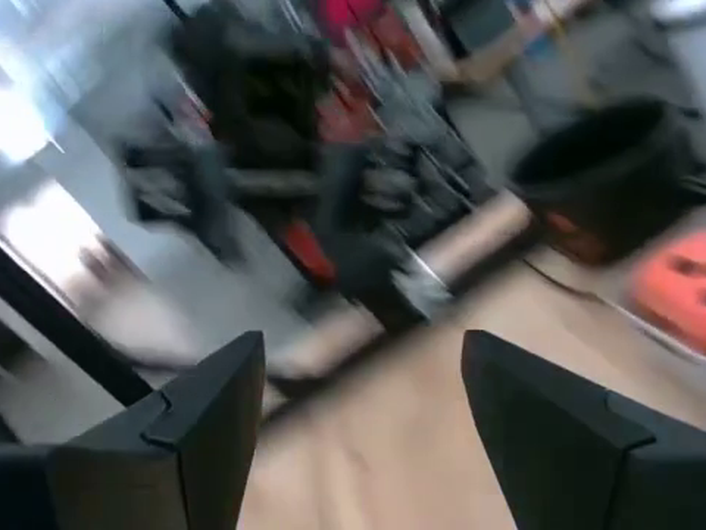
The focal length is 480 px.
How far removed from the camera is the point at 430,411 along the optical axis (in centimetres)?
55.7

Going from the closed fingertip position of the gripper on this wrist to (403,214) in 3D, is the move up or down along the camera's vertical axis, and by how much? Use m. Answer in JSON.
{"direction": "up", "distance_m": 0.053}

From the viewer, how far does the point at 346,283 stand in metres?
0.640

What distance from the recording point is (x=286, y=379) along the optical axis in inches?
26.84

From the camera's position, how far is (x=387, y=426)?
57.6 centimetres

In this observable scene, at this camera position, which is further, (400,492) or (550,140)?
(550,140)

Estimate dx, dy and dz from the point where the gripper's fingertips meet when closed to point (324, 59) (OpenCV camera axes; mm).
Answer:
(-20, -142, 174)

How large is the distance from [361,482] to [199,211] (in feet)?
1.275

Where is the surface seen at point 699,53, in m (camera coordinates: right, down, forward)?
(1.138, -0.697, 1.649)

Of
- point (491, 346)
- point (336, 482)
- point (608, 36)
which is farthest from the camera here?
point (608, 36)

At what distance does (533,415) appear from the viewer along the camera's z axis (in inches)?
3.11

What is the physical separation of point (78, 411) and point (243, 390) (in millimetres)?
4341

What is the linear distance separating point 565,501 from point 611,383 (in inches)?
17.39

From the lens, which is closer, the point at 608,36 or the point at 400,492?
the point at 400,492

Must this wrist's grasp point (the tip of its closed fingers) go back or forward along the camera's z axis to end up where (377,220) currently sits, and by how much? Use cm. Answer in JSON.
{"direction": "forward", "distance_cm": 20.9}

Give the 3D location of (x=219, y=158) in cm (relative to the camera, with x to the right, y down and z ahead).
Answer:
(-7.9, -6.3, 27.4)

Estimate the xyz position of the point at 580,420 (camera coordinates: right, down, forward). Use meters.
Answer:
(0.031, 0.021, 0.068)

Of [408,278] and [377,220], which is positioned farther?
[408,278]

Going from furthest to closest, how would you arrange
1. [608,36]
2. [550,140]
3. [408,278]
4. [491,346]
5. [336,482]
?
[608,36] → [408,278] → [550,140] → [336,482] → [491,346]

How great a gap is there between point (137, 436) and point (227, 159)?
253 mm

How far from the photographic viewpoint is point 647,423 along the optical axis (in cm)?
6.6

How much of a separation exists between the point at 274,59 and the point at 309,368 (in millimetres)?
517

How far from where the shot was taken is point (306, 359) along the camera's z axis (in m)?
0.775

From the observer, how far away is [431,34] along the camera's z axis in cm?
216.4

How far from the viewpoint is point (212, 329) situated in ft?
11.445

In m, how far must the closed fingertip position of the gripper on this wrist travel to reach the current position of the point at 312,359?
0.671

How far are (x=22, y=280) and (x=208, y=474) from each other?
0.618 metres
